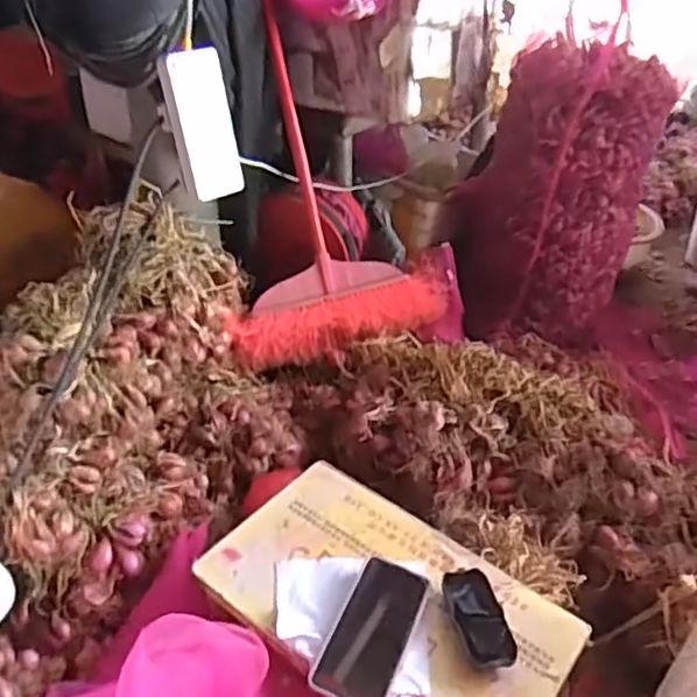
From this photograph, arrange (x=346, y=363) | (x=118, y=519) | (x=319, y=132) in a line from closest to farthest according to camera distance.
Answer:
(x=118, y=519)
(x=346, y=363)
(x=319, y=132)

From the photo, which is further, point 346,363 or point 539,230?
point 539,230

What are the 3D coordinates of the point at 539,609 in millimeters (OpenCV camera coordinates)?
(210, 287, 749)

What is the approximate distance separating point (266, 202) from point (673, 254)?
1.38 m

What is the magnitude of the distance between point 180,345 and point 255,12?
549mm

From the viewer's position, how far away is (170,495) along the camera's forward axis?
2.938ft

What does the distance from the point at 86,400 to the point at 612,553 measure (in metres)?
0.70

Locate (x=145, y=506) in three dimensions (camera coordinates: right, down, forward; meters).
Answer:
(-0.259, 0.201, 0.865)

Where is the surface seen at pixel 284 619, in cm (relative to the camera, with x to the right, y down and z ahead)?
(-6.7, 28.5, 71.6)

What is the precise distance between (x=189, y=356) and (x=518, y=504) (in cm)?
53.3

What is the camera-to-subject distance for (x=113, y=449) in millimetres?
870

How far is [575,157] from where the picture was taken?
1.31 m

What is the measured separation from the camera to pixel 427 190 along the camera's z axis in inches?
56.99

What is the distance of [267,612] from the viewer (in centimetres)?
73.2

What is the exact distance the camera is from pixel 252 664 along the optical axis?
649 millimetres

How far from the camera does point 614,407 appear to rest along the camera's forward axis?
1214mm

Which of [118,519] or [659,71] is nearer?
[118,519]

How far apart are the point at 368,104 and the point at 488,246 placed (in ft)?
1.62

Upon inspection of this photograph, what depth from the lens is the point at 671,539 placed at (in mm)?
864

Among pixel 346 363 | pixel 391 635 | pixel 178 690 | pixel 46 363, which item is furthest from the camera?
pixel 346 363

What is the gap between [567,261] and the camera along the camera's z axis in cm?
140.1

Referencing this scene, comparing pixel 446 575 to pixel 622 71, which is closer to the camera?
pixel 446 575

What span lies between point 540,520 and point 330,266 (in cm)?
55.8
